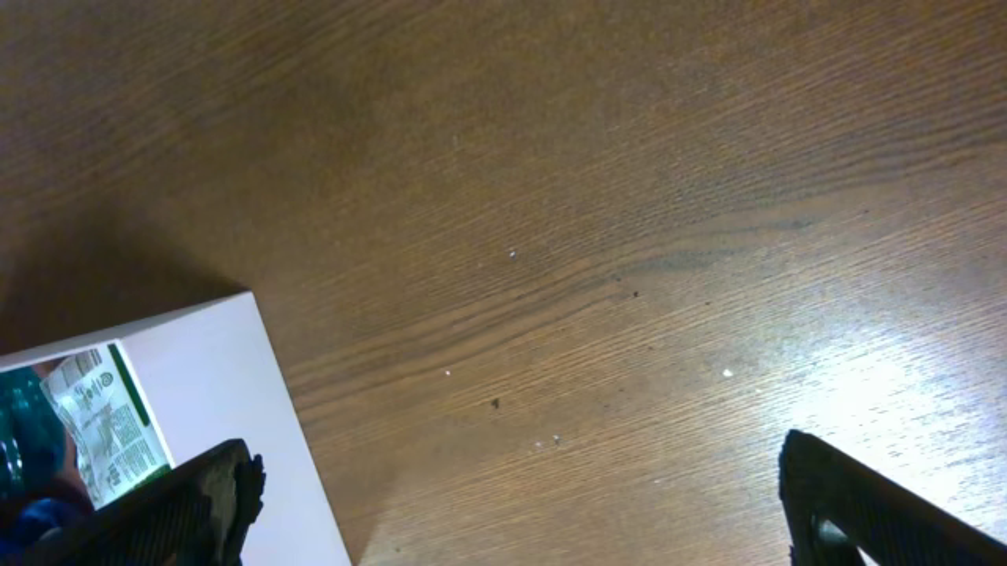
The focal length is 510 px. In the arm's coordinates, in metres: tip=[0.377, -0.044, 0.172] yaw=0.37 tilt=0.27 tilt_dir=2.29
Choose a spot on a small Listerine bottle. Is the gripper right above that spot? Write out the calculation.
Small Listerine bottle: at (33, 434)
Going straight down, the gripper lands at: (533, 288)
Offset right in the picture ~ -0.288 m
Offset up in the picture ~ -0.091 m
Picture right, in the arm's axes = (cos(yaw), sin(yaw)) = (cos(0.37), sin(0.37)) = (0.932, 0.362)
Picture up, in the arm's axes = (-sin(yaw), cos(yaw)) = (-0.362, 0.932)
Move = offset right * picture right + offset up * picture up = -0.288 * (0.932, 0.362) + (-0.091) * (-0.362, 0.932) = (-0.235, -0.189) m
Goal = tip + move = (0.377, -0.044) + (-0.235, -0.189) = (0.142, -0.233) m
Length of the move = sqrt((-0.235)**2 + (-0.189)**2) = 0.302 m
Lined up (within 0.02 m)? 0.302 >= 0.02, so no
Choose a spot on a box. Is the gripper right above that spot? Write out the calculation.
Box: at (197, 351)
Going straight down, the gripper lands at: (533, 288)
Offset right in the picture ~ -0.153 m
Offset up in the picture ~ -0.023 m
Picture right, in the arm's axes = (cos(yaw), sin(yaw)) = (cos(0.37), sin(0.37)) = (0.932, 0.362)
Picture up, in the arm's axes = (-sin(yaw), cos(yaw)) = (-0.362, 0.932)
Move = offset right * picture right + offset up * picture up = -0.153 * (0.932, 0.362) + (-0.023) * (-0.362, 0.932) = (-0.134, -0.077) m
Goal = tip + move = (0.377, -0.044) + (-0.134, -0.077) = (0.243, -0.121) m
Length of the move = sqrt((-0.134)**2 + (-0.077)**2) = 0.155 m
Lined up (within 0.02 m)? 0.155 >= 0.02, so no
